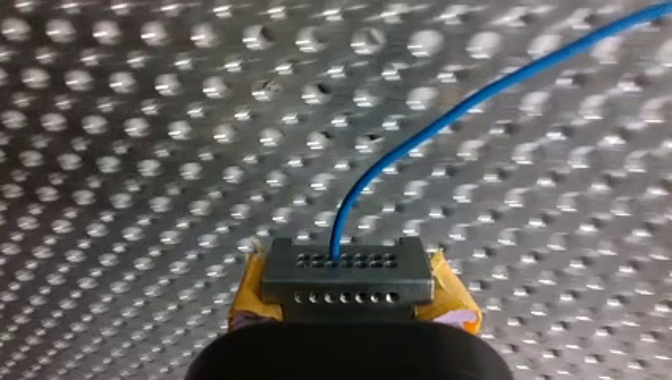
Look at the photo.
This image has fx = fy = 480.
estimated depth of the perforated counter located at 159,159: 21.5 cm
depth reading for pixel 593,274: 20.9 cm
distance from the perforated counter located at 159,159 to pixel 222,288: 8.0 cm
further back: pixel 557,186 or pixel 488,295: Pixel 488,295
